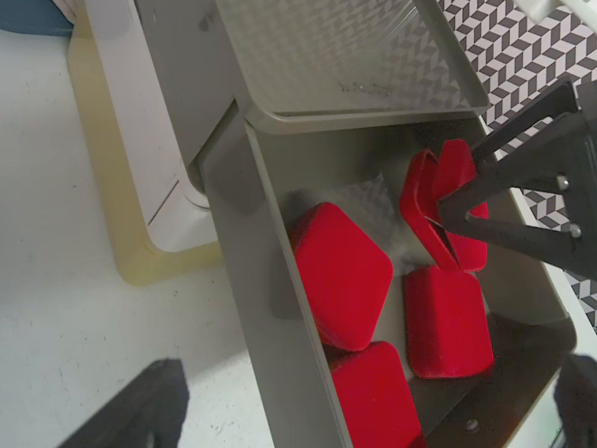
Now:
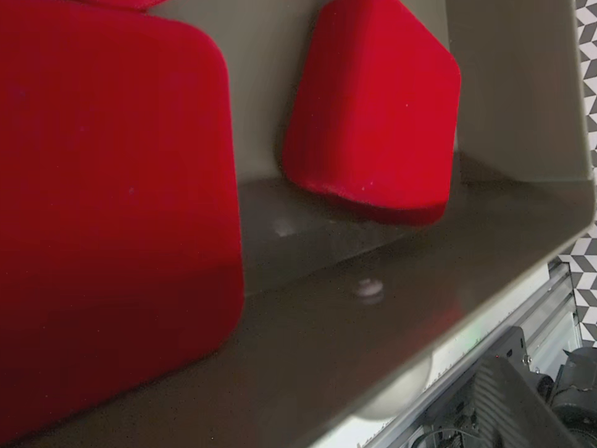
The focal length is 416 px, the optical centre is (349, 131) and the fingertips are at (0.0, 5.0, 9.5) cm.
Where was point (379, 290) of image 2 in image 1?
[476, 425]
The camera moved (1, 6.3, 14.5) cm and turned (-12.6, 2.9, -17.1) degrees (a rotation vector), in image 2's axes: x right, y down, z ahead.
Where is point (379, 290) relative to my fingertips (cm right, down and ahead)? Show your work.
Match in image 1: (476, 425)
Lens distortion: small, but non-square pixels can throw off triangulation
Depth by eye ≈ 10.9 cm
Right of the camera ≈ 0.8 cm
Down from the camera ≈ 3.9 cm
From the fingertips = (right, down, depth) − fingertips = (0.8, 3.9, 10.9) − (0.0, 5.0, 9.5) = (0.8, -1.1, 1.4) cm
Would closing now pinch that exact spot? no
